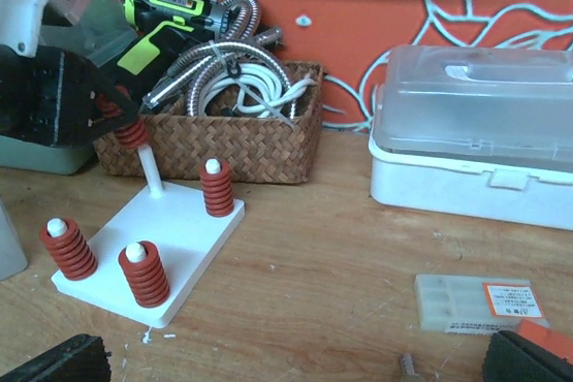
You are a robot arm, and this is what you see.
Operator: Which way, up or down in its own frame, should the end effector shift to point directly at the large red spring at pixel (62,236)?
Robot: Down
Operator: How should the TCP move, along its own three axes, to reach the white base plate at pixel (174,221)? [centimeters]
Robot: Left by 12.7 centimeters, down by 12.1 centimeters, forward by 29.3 centimeters
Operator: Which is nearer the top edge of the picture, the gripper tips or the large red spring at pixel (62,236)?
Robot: The large red spring at pixel (62,236)
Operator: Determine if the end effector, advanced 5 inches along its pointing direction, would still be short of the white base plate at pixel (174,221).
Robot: Yes
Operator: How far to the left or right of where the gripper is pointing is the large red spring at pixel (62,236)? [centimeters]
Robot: Left by 19.4 centimeters
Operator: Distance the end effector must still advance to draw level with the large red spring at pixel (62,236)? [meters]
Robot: About 0.210 meters
